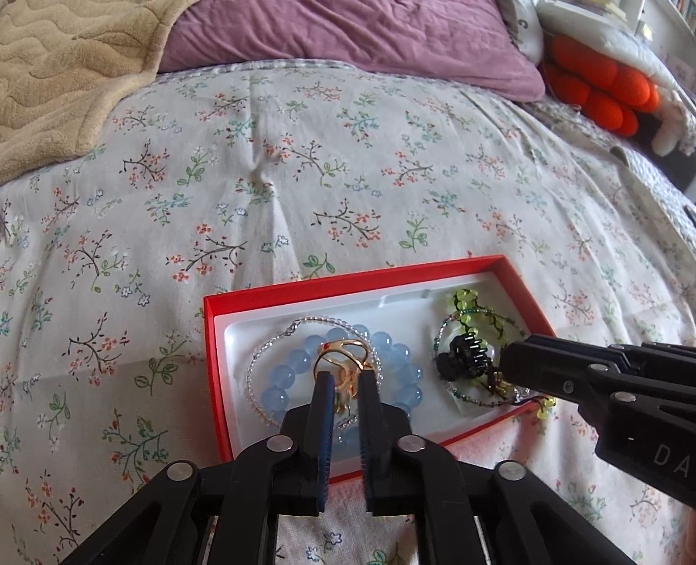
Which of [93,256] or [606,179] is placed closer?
[93,256]

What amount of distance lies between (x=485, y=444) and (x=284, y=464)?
148 mm

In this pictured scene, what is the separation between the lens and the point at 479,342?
0.156m

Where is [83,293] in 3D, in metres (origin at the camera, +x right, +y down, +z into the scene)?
(-0.203, 0.007, 0.183)

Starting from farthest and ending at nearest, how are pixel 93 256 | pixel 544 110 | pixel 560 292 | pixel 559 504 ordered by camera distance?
pixel 544 110
pixel 560 292
pixel 93 256
pixel 559 504

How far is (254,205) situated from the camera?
256 mm

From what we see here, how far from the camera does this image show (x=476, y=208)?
29.9 cm

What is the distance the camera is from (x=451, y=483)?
61 mm

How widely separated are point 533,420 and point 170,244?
294mm

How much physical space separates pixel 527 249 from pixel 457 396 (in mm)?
198

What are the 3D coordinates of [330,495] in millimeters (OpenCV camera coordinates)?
(-9, 111, 141)

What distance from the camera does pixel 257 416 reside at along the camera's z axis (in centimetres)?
12.6

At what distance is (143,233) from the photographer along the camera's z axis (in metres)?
0.222

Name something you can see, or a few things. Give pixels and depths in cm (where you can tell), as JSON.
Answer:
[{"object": "red box", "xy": [348, 278], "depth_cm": 16.3}, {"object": "gold hair clip", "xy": [342, 352], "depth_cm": 13.7}, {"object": "blue bead bracelet", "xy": [283, 373]}]

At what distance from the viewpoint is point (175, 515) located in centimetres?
4.7

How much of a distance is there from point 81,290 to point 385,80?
0.460 meters

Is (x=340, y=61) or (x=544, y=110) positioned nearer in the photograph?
(x=340, y=61)

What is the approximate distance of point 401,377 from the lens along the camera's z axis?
0.148 m
